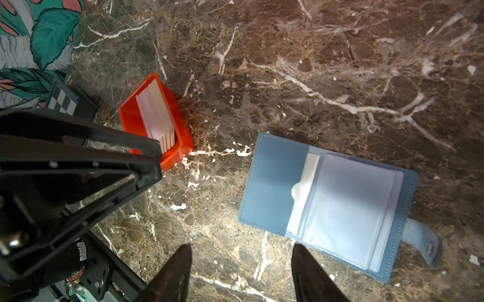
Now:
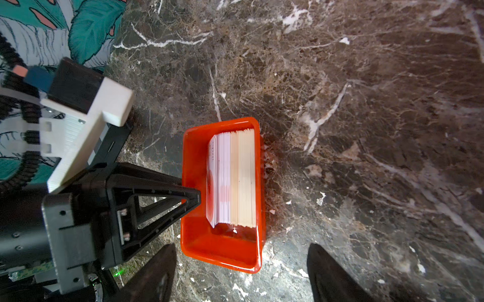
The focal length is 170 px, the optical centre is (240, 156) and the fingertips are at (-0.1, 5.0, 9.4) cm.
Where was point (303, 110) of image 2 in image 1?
[215, 50]
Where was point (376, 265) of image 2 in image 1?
[264, 124]
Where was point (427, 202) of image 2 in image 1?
[281, 77]
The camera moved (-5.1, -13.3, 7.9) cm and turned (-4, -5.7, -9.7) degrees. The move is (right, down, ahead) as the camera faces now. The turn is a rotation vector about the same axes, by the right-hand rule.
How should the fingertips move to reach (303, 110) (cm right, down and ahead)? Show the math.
In image 1: (215, 50)
Lens distortion: small, but non-square pixels can throw off triangulation
Depth by eye ≈ 17.9 cm
Right of the camera ≈ 6.7 cm
Down from the camera ≈ -4.5 cm
From the fingertips = (right, down, depth) - fingertips = (6.7, -4.5, 17.9) - (-0.1, 5.0, 9.4) = (6.8, -9.5, 8.5) cm
Between the fingers? no
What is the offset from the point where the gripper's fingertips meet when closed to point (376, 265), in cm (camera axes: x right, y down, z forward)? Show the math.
In image 1: (264, 124)
Lens distortion: small
Corrected for the turn = (264, 124) rotated by (4, 5.7, 9.7) degrees = (288, 117)
Parallax in y = 117 - 265 = -148 px
Pixels from centre = 117 - 156 = -39 px
Depth = (focal length × move down - pixels from centre × move ahead) / parallax = (170 × (-13.3) - (-39) × 7.9) / (-148) = (-2261 - (-308.1)) / (-148) = -1952.9 / (-148) = 13.2 cm
Right of the camera ≈ 10.6 cm
Down from the camera ≈ 7.9 cm
From the fingertips = (right, down, depth) - fingertips = (10.6, 7.9, 13.2) - (-0.1, 5.0, 9.4) = (10.7, 2.9, 3.8) cm
Between the fingers? no
